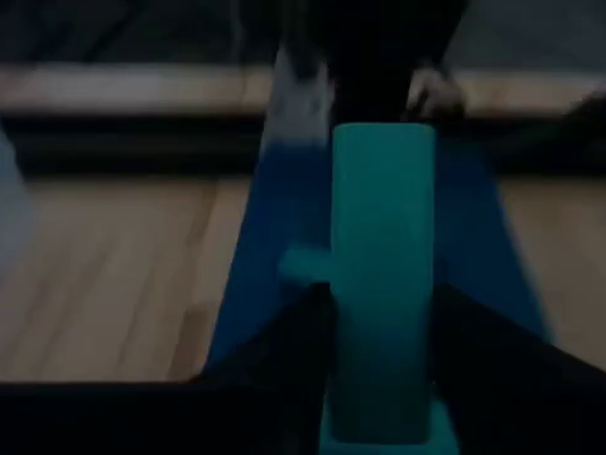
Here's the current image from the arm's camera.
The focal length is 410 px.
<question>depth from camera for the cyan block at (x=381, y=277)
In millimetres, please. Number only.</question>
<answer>90</answer>
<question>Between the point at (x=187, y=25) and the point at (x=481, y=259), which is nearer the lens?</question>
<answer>point at (x=481, y=259)</answer>
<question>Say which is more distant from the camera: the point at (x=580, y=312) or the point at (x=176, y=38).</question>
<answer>point at (x=176, y=38)</answer>
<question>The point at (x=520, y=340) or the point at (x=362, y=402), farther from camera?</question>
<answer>point at (x=362, y=402)</answer>
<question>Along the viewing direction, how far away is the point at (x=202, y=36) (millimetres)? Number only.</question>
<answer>2573</answer>
